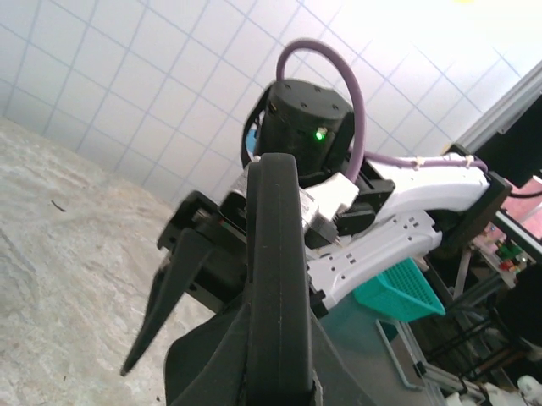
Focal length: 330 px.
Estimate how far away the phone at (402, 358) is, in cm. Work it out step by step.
Real span ≈ 16.8 cm
Endpoints: (385, 321), (417, 389)
Span in pixels = √((417 - 385)² + (389 - 321)²) = 75 px
Depth = focal length × real span / span in pixels = 330 × 16.8 / 75 = 73.9 cm
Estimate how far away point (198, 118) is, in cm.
66.3
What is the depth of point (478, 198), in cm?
41.2
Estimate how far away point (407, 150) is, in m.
0.74
